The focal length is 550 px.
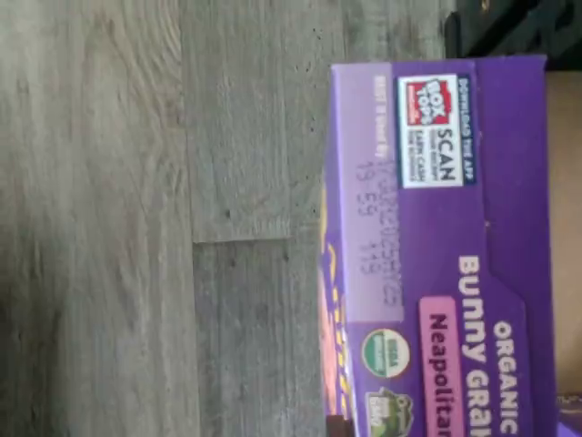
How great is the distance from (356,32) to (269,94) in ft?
0.304

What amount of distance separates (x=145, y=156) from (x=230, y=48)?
0.118 meters

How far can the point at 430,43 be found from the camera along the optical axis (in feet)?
1.580

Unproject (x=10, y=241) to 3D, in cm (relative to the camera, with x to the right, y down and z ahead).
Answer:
(-24.4, 1.1, 46.6)

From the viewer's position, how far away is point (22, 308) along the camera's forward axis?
0.464m

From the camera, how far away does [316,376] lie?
467 mm

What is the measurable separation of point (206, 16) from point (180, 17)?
0.023m

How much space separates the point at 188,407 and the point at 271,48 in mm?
314

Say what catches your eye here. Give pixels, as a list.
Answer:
- purple box (436,254)

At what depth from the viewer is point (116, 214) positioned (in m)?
0.469

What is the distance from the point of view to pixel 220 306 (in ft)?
1.534

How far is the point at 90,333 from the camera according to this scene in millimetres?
464

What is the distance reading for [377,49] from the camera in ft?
1.574

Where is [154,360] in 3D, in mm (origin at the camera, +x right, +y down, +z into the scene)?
(-122, 111, 464)

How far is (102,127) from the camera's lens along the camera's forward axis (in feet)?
1.549
